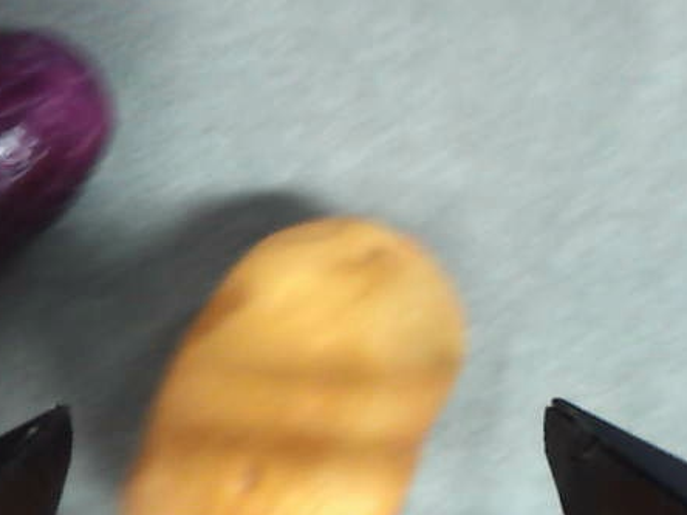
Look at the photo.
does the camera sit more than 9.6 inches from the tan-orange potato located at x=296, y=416 no
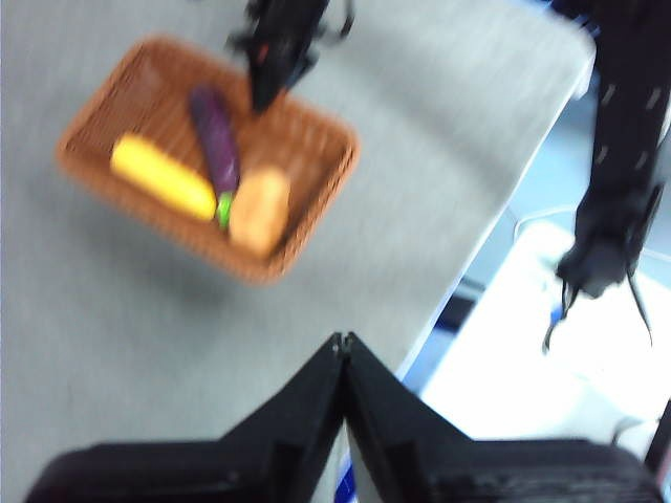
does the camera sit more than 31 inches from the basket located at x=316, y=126 no
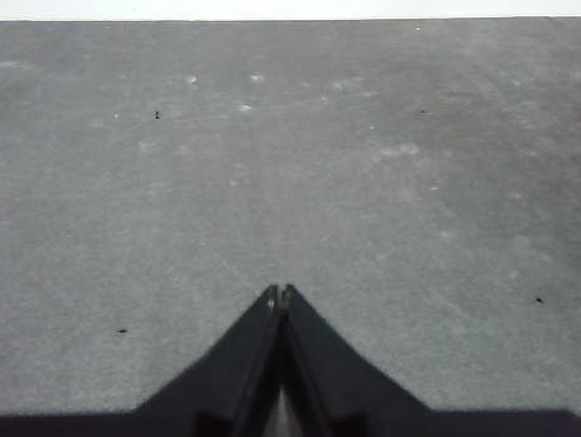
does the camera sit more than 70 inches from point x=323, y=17 no
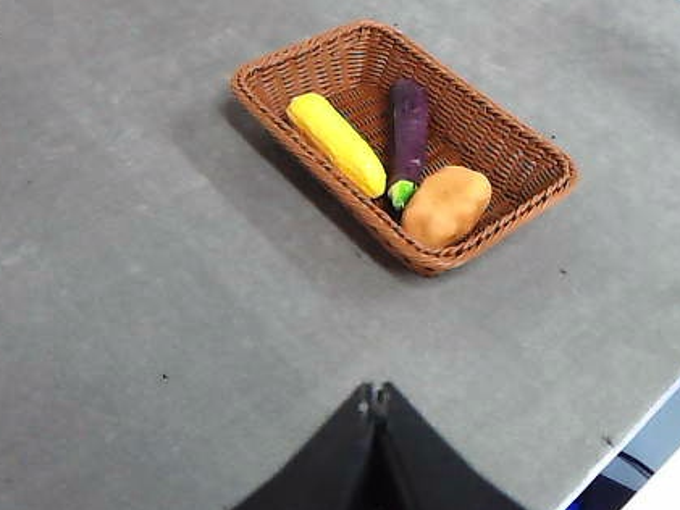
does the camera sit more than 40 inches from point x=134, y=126 no
